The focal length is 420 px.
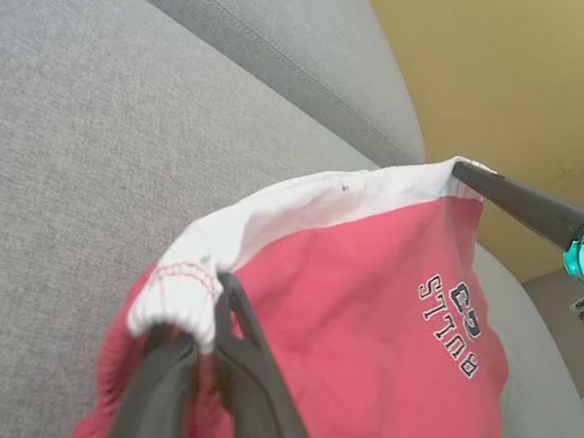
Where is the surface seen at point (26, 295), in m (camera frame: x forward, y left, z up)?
(0.113, 0.080, -0.023)

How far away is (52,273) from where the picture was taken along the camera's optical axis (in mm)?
122

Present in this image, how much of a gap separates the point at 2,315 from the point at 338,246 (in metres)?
0.131

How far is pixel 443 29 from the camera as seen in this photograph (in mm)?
945

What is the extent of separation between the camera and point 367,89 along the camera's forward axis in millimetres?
656

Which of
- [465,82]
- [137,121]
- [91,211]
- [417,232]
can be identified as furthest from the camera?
[465,82]

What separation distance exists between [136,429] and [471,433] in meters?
0.212

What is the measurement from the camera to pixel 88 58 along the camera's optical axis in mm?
189

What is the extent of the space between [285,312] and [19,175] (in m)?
0.107

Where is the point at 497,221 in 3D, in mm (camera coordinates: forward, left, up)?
(747, -325, -5)

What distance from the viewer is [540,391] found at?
1.440ft

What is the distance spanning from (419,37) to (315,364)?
0.960 m

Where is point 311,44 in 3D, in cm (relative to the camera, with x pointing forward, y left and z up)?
(57.5, -2.3, 22.7)

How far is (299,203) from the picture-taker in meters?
0.164

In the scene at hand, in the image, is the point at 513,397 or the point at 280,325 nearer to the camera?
the point at 280,325

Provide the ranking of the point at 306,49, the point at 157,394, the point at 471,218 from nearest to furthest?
the point at 157,394, the point at 471,218, the point at 306,49

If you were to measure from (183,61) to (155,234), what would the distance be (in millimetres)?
142

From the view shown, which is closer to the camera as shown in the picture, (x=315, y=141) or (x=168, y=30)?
(x=168, y=30)

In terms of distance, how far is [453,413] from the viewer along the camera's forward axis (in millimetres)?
219

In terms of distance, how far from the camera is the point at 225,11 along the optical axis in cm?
48.2

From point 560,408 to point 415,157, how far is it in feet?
1.322

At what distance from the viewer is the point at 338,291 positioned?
6.95 inches

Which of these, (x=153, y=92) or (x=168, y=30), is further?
(x=168, y=30)
